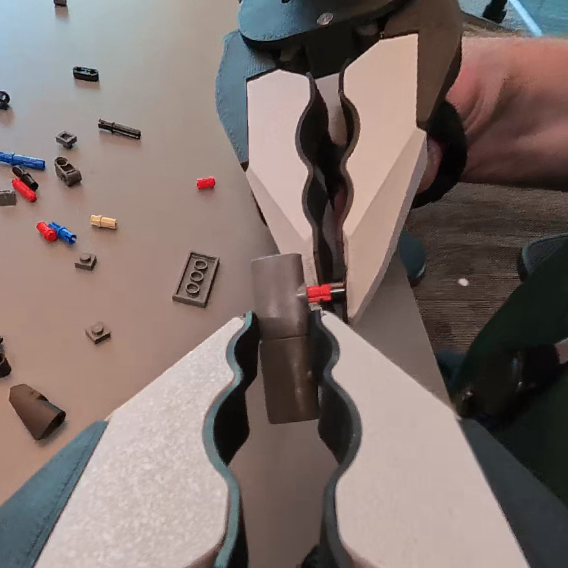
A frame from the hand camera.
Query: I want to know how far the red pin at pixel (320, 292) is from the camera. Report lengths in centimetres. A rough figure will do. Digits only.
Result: 15
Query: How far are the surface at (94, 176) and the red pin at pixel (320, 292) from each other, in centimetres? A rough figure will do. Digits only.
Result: 19
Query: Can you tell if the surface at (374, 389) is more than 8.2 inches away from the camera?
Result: no
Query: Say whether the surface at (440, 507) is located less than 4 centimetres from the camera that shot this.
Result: no
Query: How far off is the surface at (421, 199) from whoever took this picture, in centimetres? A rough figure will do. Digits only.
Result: 22
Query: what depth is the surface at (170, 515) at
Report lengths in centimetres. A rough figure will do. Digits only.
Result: 7
